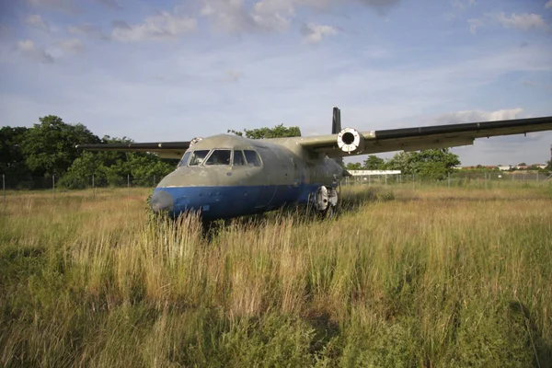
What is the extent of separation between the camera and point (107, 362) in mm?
2682

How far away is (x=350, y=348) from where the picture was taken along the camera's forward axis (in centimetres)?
286

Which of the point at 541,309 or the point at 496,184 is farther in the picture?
the point at 496,184

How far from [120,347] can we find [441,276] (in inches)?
147

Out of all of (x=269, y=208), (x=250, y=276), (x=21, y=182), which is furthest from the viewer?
(x=21, y=182)

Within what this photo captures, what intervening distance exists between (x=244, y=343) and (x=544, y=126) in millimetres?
13469

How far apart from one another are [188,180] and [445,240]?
5020 millimetres

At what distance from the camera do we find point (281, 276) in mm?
4684

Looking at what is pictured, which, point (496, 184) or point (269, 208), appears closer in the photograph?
point (269, 208)

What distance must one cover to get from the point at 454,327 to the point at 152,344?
277 centimetres

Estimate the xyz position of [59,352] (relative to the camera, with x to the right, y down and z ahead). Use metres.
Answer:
(-1.72, 1.34, 2.85)

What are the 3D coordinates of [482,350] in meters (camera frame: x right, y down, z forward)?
(1.60, 1.30, 2.78)

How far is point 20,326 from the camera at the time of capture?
3.16 meters

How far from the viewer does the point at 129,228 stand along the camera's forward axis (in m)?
9.05

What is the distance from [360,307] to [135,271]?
3164mm

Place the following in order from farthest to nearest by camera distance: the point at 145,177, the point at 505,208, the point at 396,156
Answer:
the point at 396,156, the point at 145,177, the point at 505,208

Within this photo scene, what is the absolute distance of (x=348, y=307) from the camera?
3.98 meters

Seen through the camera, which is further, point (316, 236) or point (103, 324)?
point (316, 236)

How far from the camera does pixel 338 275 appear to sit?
475 centimetres

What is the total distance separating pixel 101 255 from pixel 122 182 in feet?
95.8

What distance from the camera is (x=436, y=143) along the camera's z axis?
1568cm

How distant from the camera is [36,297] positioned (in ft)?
13.0

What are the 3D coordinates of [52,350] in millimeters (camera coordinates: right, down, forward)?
(-1779, 1332, 2855)
